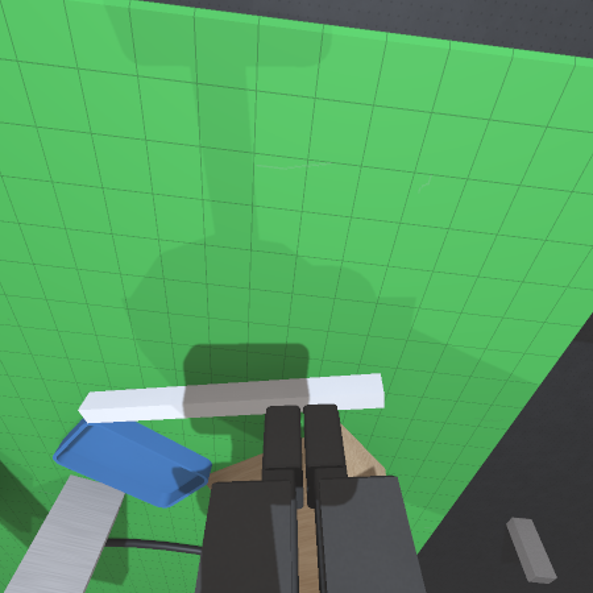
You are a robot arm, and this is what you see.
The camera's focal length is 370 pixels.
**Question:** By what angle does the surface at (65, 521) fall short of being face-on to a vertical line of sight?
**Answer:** 90°

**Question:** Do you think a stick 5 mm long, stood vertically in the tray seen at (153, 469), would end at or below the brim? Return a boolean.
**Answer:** True

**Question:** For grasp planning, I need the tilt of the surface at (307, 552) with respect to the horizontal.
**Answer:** 90°

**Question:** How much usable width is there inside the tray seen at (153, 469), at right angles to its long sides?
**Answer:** 53 mm

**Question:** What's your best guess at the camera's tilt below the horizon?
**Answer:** 56°

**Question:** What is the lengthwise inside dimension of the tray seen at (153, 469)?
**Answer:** 78 mm

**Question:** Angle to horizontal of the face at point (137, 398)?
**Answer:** 90°

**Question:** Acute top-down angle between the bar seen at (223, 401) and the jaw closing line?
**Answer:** 6°

